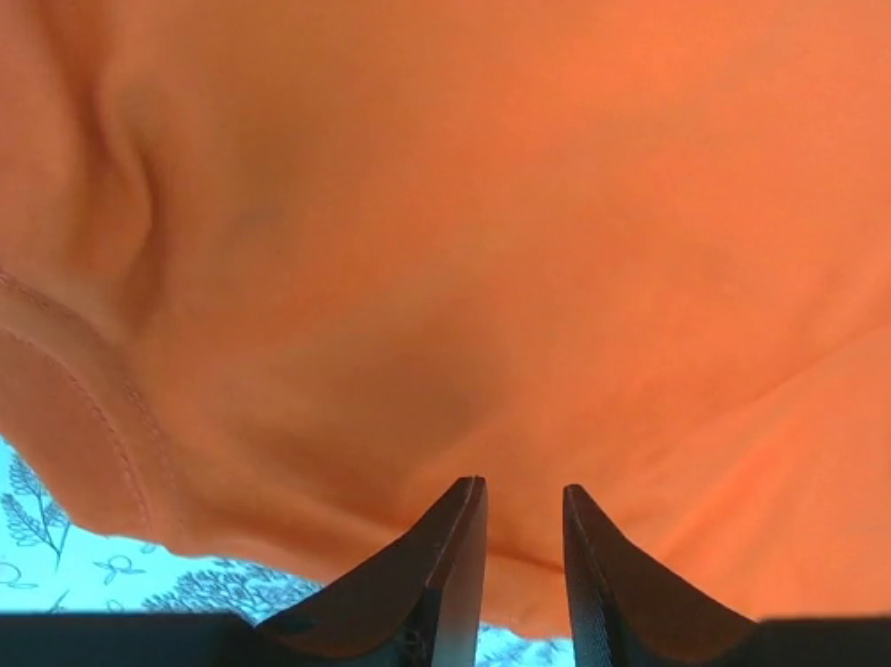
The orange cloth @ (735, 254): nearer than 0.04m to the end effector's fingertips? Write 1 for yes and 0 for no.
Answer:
0
